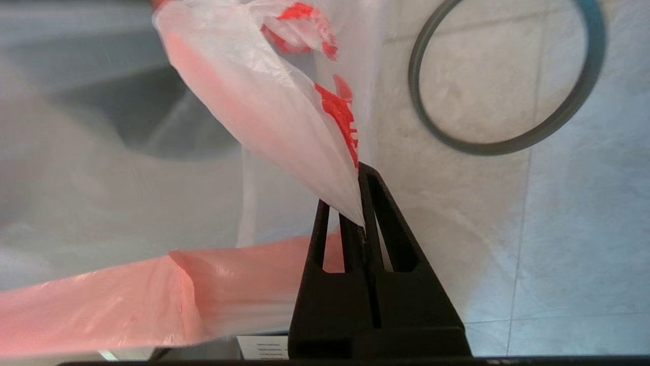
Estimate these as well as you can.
- lens-to-pixel (395, 83) distance (inches): 19.1
- pixel (498, 114) depth (inches): 19.8
- measured distance pixel (555, 99) to pixel (498, 114) (inches): 3.2
